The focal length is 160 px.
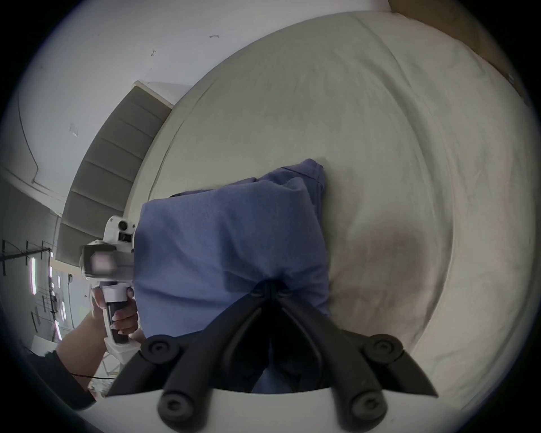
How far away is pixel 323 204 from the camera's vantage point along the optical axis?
0.099 metres

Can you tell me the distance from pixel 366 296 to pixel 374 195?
0.058 metres

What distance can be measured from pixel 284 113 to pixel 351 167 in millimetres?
97

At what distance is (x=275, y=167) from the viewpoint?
12.7 cm

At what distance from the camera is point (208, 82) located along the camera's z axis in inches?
17.75

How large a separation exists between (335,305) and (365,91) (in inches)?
6.97

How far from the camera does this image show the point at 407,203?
0.071m

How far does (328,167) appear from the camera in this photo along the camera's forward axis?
0.104 meters

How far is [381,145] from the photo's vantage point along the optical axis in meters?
0.086

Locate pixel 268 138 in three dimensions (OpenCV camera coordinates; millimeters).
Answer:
(-2, -76, 144)

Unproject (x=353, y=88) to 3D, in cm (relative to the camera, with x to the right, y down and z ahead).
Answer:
(8.1, -12.5, 10.9)

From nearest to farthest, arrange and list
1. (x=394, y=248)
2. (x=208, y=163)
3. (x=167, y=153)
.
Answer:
(x=394, y=248), (x=208, y=163), (x=167, y=153)

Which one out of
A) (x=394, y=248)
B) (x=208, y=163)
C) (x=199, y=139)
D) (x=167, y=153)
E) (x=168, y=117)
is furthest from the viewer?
(x=168, y=117)

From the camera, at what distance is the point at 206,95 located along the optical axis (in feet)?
1.167

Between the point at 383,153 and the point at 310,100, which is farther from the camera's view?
the point at 310,100

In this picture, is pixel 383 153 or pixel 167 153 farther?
pixel 167 153

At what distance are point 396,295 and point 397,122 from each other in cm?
11.9

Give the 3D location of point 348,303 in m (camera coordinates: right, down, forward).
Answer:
(0.044, 0.048, 0.074)

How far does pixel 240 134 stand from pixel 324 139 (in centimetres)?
10.5

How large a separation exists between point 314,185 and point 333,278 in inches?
2.34

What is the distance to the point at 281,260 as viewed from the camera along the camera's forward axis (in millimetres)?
92

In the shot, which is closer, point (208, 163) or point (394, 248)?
point (394, 248)

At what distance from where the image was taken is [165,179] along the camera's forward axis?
269mm
